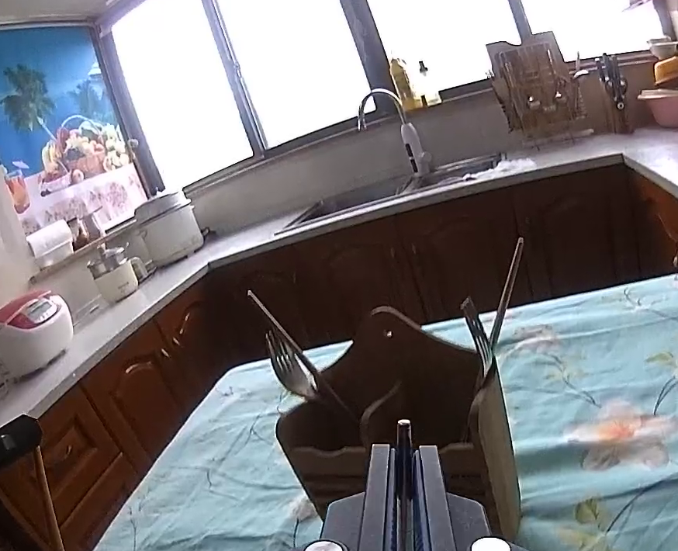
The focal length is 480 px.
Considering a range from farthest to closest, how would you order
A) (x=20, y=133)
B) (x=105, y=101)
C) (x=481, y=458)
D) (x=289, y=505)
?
1. (x=105, y=101)
2. (x=20, y=133)
3. (x=289, y=505)
4. (x=481, y=458)

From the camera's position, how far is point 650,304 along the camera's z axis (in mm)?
472

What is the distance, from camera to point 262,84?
1981 millimetres

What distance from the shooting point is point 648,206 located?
0.951 metres

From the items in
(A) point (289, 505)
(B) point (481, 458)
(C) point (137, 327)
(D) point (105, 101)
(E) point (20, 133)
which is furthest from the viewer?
(D) point (105, 101)

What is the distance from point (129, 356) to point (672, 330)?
4.026ft

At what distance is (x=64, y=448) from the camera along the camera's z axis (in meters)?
0.944

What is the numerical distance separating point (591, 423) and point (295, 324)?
48.53 inches

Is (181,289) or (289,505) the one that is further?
(181,289)

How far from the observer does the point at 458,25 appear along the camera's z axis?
166.0 cm

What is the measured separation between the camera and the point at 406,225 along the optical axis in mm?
1317

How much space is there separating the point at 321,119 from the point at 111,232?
38.99 inches

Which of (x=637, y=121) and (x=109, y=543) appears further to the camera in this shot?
(x=637, y=121)

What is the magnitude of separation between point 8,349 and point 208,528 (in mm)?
1052

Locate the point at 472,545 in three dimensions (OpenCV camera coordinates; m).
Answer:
(0.024, 0.049, 0.075)

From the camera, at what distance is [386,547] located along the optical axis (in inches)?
3.05

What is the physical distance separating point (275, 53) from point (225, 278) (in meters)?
1.037

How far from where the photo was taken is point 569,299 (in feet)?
1.855

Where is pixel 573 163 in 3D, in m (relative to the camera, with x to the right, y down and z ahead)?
(0.602, -0.310, 1.122)

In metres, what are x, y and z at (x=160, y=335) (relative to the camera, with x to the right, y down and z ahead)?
(-0.527, 0.163, 1.325)

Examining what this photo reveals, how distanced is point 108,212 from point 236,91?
77.8cm

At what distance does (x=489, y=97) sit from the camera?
5.289 ft

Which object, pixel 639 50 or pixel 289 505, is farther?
pixel 639 50
